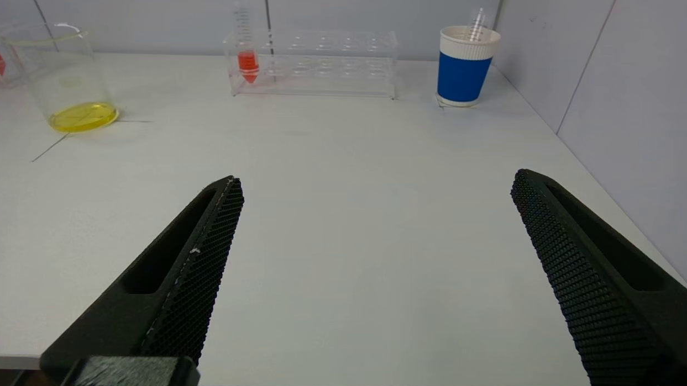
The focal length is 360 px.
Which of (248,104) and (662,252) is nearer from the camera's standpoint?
(662,252)

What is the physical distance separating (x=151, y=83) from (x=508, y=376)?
0.590 m

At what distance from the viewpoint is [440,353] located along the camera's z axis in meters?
0.218

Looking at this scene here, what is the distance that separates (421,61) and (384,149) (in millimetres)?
331

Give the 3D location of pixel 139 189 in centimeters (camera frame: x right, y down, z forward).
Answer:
(-19.5, -0.4, 34.6)

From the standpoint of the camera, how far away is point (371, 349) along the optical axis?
0.220 m

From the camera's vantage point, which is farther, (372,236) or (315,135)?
(315,135)

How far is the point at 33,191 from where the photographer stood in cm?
34.1

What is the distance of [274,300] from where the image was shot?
0.813ft

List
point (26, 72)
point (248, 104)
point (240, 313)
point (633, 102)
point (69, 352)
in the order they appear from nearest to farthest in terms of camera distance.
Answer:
1. point (69, 352)
2. point (240, 313)
3. point (633, 102)
4. point (26, 72)
5. point (248, 104)

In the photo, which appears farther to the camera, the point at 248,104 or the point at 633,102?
the point at 248,104

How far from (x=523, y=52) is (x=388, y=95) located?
21.6cm

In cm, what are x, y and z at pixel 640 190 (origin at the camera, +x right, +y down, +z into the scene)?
(26.2, -0.2, 31.0)

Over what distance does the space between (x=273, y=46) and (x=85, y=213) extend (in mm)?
461

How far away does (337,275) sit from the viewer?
26.6cm

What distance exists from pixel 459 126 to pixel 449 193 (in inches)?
5.68

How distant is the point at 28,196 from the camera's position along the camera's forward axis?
335mm

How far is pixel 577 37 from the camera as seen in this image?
1.320 ft

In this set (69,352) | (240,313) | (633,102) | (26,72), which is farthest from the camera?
(26,72)

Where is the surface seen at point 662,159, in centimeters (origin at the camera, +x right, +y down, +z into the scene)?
(26.1, -2.8, 28.7)

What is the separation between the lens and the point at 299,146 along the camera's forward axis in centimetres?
41.2

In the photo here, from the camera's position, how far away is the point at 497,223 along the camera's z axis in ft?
1.023

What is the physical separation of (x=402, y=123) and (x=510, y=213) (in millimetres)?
188
